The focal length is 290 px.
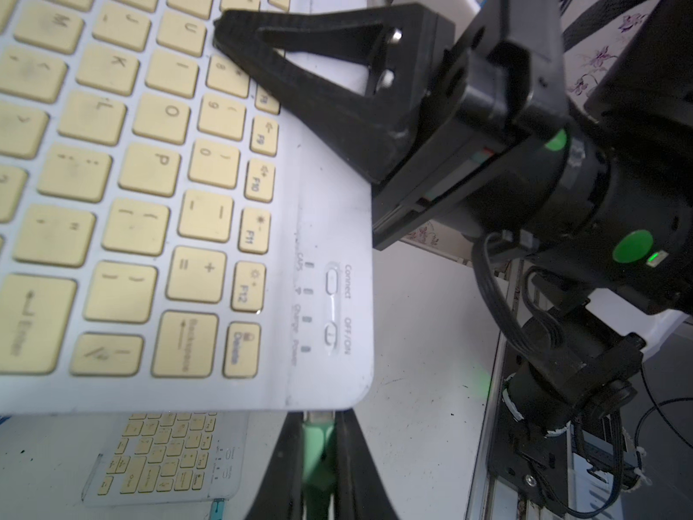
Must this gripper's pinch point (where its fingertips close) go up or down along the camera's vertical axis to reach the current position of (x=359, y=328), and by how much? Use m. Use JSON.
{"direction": "up", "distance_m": 0.029}

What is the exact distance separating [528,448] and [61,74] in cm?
44.2

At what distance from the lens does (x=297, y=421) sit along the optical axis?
8.4cm

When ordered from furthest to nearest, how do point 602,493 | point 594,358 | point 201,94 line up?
1. point 602,493
2. point 594,358
3. point 201,94

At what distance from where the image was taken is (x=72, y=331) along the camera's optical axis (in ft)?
0.21

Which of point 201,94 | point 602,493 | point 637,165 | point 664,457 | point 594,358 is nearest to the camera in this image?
point 201,94

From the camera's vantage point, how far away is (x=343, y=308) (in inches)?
3.62

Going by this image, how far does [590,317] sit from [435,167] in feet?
0.92

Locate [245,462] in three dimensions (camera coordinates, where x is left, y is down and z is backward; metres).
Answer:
(0.106, 0.198, -0.298)

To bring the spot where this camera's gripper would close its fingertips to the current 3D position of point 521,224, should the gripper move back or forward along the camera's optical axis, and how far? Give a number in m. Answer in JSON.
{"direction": "forward", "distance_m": 0.028}

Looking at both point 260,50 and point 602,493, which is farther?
point 602,493

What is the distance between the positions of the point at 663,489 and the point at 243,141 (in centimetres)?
49.7

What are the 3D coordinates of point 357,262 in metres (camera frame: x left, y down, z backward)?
(-0.003, 0.001, -0.097)

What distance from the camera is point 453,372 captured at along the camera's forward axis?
40.3 cm

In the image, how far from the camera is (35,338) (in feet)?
0.20

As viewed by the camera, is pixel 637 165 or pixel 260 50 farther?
pixel 637 165

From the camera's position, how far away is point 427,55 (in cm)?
9.7

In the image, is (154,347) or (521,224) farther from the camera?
(521,224)

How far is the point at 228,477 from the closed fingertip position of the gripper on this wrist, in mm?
267

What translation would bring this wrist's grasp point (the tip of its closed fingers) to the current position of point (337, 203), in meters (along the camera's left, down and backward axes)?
(-0.004, -0.068, -0.005)

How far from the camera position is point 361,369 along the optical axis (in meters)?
0.09

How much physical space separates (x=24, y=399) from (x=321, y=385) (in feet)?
0.22

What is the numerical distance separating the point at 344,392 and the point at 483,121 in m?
0.08

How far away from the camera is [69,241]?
69mm

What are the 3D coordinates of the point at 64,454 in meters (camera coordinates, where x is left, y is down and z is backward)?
(0.295, 0.191, -0.282)

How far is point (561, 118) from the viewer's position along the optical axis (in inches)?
3.02
